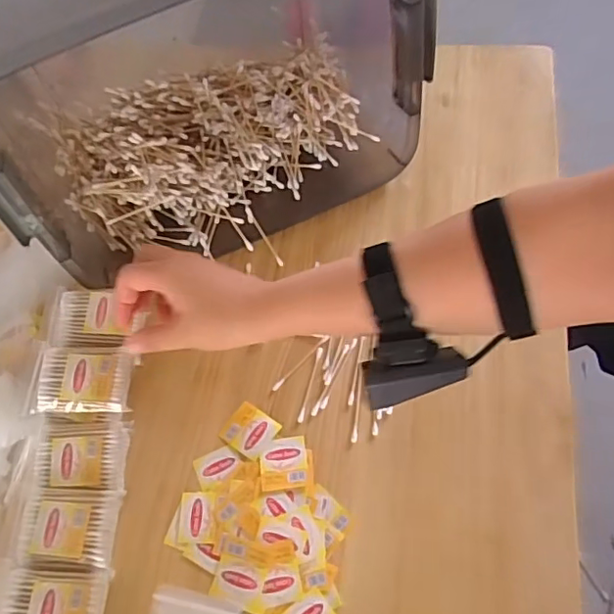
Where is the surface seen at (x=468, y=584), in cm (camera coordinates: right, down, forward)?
(12.1, 20.8, 42.4)

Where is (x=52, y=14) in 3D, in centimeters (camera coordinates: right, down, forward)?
(-23.9, -27.5, 52.1)

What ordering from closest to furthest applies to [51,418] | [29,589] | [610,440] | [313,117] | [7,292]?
[29,589], [51,418], [7,292], [313,117], [610,440]

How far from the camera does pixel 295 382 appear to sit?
50.2 centimetres

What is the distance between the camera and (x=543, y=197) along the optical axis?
32.9 cm

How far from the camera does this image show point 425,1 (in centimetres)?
47.7

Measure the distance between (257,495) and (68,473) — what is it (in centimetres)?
15.5

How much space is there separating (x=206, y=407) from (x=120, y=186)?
238 millimetres

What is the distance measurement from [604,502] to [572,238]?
778 mm

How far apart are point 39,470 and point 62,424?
0.040m

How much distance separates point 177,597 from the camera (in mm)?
419

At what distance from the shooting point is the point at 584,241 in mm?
305

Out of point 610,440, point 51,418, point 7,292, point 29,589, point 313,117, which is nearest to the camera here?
point 29,589

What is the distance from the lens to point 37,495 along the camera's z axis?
1.456ft

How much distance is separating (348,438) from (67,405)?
0.784 ft

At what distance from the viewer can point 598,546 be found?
883 mm

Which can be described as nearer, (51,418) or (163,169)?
(51,418)

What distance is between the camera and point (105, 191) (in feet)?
1.837

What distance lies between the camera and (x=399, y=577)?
42.9cm

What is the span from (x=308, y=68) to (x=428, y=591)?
0.523 meters

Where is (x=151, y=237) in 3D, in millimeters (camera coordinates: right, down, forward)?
(-161, -72, 574)

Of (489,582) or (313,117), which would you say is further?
(313,117)
